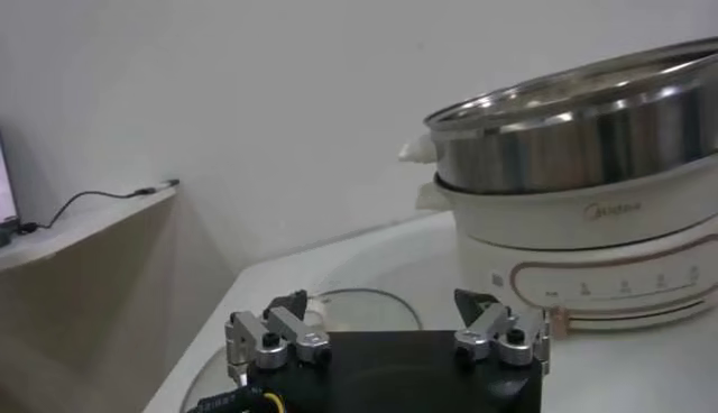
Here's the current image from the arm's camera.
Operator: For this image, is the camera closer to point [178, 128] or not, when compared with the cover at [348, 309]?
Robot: No
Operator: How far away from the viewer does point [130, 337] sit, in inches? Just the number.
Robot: 34.7
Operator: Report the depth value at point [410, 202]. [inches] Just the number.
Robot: 30.2
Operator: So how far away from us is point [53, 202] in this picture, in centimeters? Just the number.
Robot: 79.6
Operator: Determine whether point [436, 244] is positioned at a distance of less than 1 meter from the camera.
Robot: Yes
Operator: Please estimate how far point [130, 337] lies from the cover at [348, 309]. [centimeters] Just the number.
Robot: 67.8
